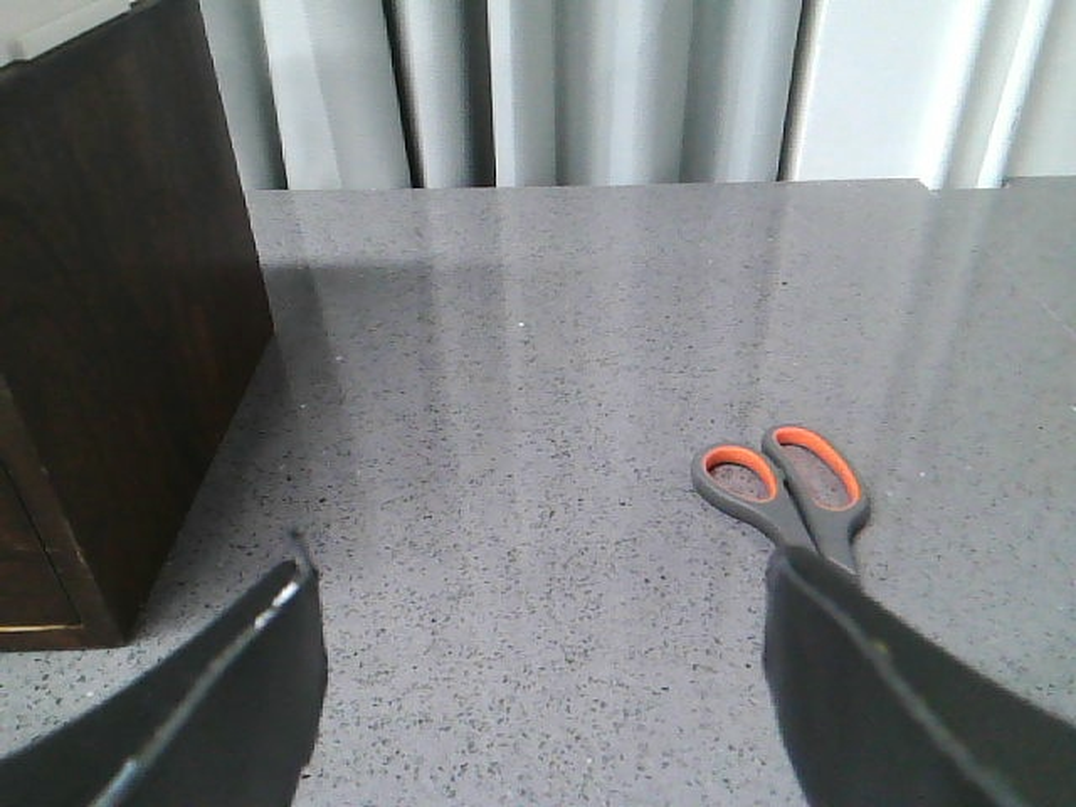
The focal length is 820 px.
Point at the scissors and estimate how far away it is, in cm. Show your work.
Pixel: (791, 516)
Endpoints: (702, 450), (867, 517)
Span in the image = sqrt((867 - 702)**2 + (517 - 450)**2) = 178 px
Real span ~ 8.2 cm
Distance = focal length * real span / span in the image = 820 * 8.2 / 178 = 37.8 cm
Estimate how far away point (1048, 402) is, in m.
0.460
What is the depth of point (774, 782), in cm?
28.4
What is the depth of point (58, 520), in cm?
29.4
